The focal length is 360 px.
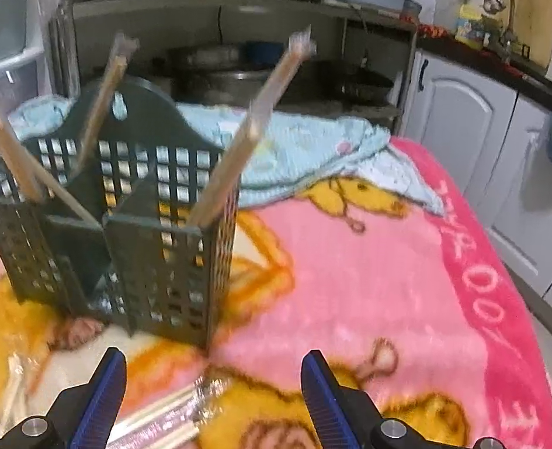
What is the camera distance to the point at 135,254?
188mm

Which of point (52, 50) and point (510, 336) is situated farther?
point (52, 50)

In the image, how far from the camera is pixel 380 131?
1.911 feet

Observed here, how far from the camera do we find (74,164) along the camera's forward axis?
222 mm

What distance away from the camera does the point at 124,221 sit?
0.174 meters

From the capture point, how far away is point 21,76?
571mm

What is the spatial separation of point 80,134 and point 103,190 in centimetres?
4.6

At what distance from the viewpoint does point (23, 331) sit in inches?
8.45

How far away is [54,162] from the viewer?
239 millimetres

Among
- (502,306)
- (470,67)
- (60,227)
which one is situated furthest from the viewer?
(470,67)

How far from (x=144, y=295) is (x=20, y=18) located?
0.695 meters

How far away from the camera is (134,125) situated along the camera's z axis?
0.219m

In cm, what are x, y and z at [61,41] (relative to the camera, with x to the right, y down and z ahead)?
(-38.8, -37.2, 53.7)

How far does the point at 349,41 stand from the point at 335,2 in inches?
19.51

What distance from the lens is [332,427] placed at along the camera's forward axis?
82mm

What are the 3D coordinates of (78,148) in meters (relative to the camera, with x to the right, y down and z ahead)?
(-0.140, -0.059, 0.229)

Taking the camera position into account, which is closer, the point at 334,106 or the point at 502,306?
the point at 502,306

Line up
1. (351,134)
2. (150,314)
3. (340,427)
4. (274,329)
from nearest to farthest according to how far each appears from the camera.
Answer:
1. (340,427)
2. (150,314)
3. (274,329)
4. (351,134)

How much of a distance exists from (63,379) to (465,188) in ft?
4.486

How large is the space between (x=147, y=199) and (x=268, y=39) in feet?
3.988

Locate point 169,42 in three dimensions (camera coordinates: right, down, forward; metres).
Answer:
(-0.314, -0.596, 1.013)

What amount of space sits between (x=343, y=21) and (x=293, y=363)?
152.8 cm

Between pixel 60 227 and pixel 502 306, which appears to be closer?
pixel 60 227
